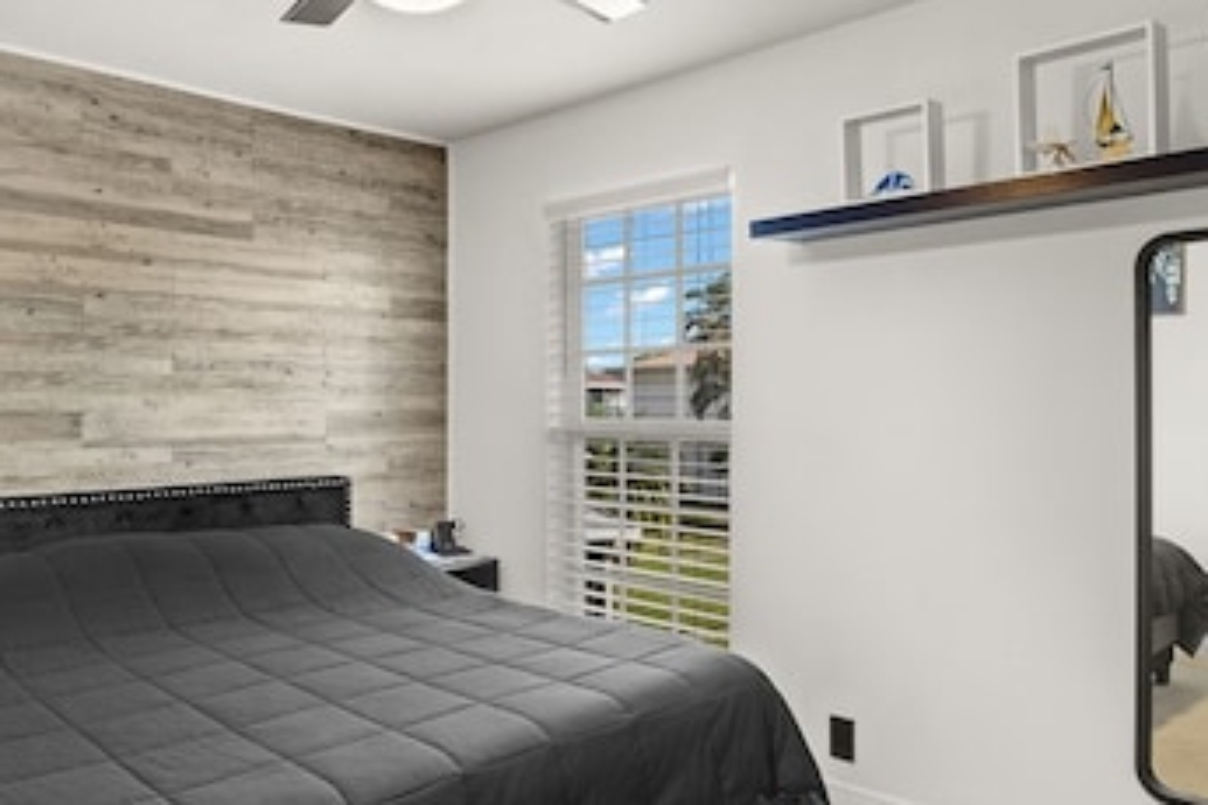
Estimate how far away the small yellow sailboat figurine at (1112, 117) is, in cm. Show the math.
Opposite edges: (1101, 66), (1125, 157)
True size ≈ 24.3 cm
Apparent size = √((1125 - 1101)² + (157 - 66)²) = 94 px
Focal length ≈ 1040 px
Distance from the camera = focal length × true size / apparent size = 1040 × 24.3 / 94 = 268.9 cm
